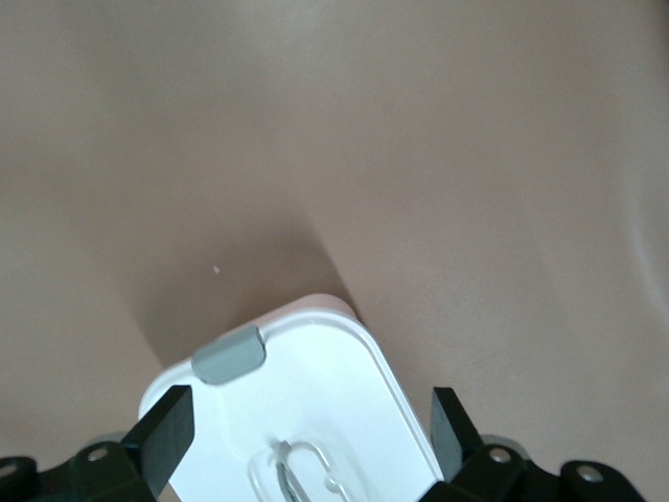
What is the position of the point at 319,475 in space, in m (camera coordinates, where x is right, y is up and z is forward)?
(-0.017, -0.206, 0.378)

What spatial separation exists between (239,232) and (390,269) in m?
0.187

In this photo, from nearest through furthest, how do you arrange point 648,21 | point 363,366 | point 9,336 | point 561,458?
point 363,366
point 648,21
point 9,336
point 561,458

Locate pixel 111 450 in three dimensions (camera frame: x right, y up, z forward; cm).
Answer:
(-6.0, -5.2, 10.7)

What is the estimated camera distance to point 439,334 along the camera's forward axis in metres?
0.512

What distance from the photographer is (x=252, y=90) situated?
452 mm

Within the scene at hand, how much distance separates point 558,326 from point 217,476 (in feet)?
1.414

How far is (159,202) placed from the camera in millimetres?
478

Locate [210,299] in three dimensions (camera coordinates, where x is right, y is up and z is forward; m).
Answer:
(-0.158, -0.055, 0.503)

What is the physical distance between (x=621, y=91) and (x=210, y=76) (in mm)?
462

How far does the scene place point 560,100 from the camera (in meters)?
0.454

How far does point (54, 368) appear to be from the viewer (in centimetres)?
52.3

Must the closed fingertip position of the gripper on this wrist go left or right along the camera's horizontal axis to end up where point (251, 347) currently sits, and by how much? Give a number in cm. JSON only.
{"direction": "left", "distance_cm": 6.3}

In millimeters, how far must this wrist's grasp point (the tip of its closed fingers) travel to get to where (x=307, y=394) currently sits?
204

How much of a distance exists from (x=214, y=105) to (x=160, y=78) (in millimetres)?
66

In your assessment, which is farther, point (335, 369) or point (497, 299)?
point (497, 299)

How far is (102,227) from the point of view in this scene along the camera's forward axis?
484 mm

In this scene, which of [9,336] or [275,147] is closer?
[275,147]

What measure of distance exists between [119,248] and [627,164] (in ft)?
2.008

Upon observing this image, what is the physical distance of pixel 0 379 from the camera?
0.526m

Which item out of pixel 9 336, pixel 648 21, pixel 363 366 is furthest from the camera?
pixel 9 336

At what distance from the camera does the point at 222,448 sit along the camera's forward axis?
1.222 ft

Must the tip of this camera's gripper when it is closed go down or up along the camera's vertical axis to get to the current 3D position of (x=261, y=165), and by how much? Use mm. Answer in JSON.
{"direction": "up", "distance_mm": 166}

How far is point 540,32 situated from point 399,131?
7.26 inches

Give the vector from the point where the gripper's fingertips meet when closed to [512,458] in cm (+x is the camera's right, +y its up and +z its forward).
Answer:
(5.5, 1.1, -6.2)

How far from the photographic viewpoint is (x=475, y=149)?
46.6 centimetres

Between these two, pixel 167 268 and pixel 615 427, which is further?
pixel 615 427
